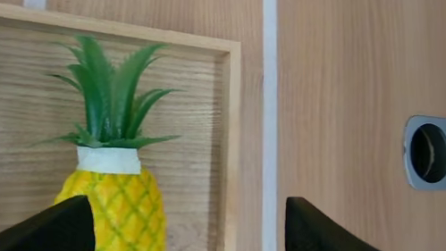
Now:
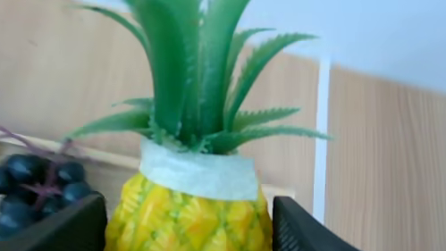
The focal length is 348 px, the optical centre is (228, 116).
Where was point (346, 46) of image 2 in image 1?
out of view
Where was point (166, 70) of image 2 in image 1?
moved
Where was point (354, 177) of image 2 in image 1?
[310, 29]
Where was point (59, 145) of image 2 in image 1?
out of view
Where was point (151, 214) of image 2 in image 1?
moved
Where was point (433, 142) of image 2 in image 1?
out of view
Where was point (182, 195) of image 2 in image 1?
moved
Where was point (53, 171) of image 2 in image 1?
out of view
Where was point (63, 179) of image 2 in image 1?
out of view
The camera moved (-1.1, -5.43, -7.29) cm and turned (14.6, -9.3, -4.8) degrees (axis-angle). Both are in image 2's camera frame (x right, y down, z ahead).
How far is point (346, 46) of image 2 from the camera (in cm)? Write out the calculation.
Match in image 1: out of view, so can't triangulate
Depth by eye: about 36.1 cm
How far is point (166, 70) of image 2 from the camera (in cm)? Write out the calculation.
Match in image 1: it moved, so can't triangulate
Depth by eye: about 9.3 cm
